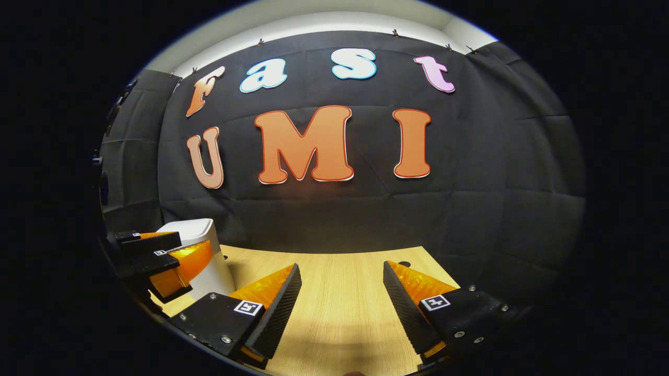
camera range to the table seen at x=340, y=308 (mm): 376
viewer distance to the bin seen at x=212, y=280 (mm): 315
camera range to the spot at pixel x=413, y=175 (mm): 579
depth to the spot at pixel x=335, y=262 (mm): 633
the spot at pixel x=322, y=307 z-depth (mm): 380
line length the table seen at x=340, y=308 to the bin seen at x=212, y=280 (mm): 379
which farther the spot at pixel x=457, y=258 vs the spot at pixel x=413, y=75: spot at pixel x=457, y=258
depth reading for the spot at pixel x=383, y=131 (mm): 544
